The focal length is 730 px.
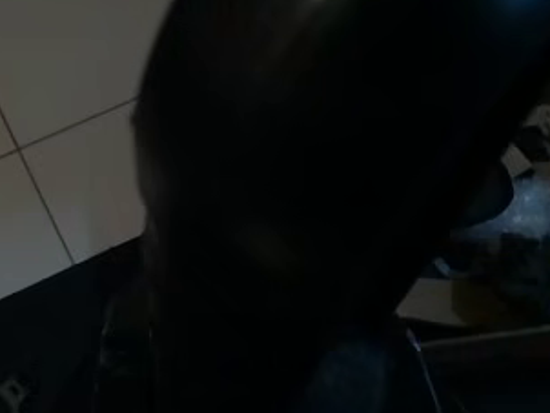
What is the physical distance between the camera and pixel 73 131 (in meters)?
0.885

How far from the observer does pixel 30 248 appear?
2.645ft

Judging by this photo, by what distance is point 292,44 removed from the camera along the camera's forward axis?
53 millimetres

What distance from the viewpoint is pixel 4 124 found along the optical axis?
87.5 centimetres

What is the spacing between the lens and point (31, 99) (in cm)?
89.7
